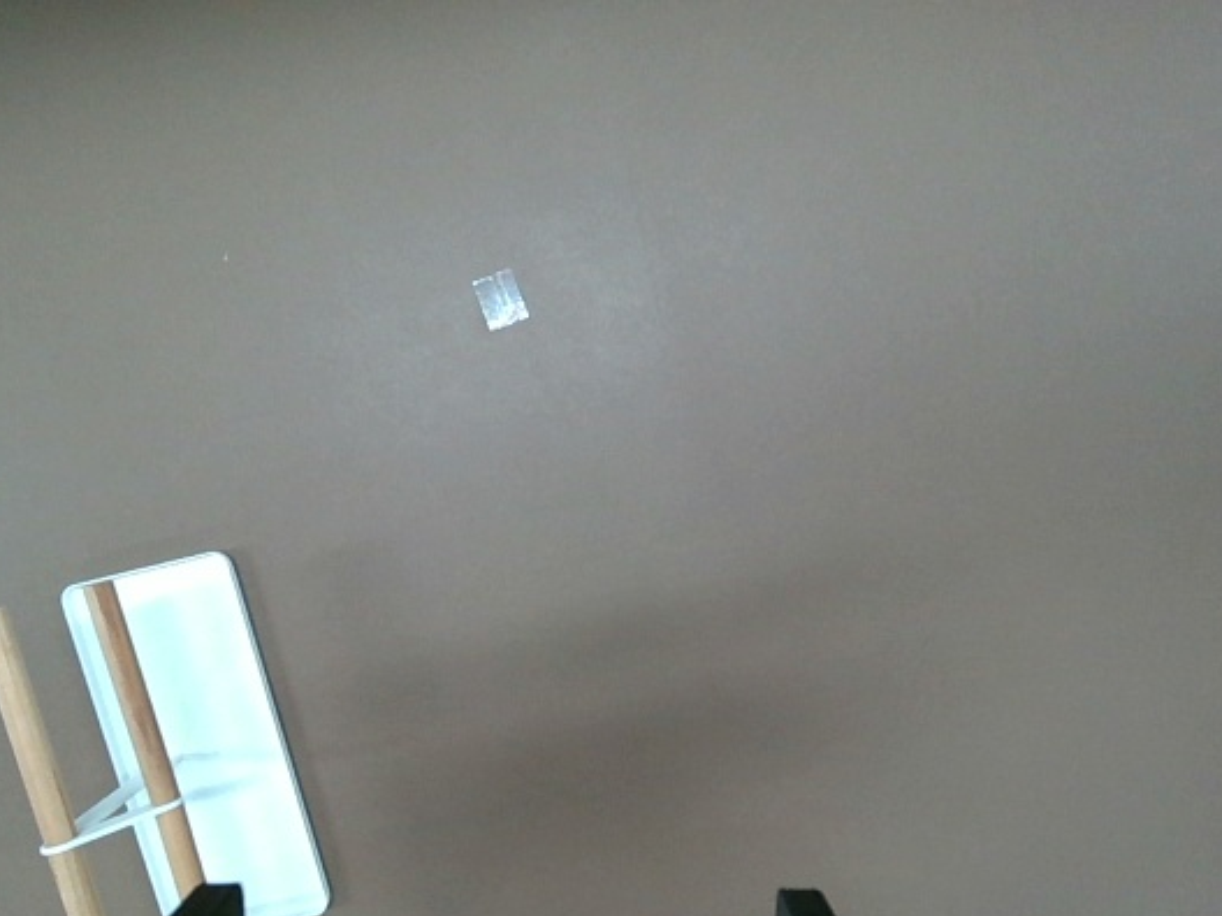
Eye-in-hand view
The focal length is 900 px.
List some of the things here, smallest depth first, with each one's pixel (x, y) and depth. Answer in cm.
1. white zip tie: [98, 822]; 44.2 cm
2. wooden stick: [103, 599]; 44.2 cm
3. small silver tape piece: [502, 304]; 52.1 cm

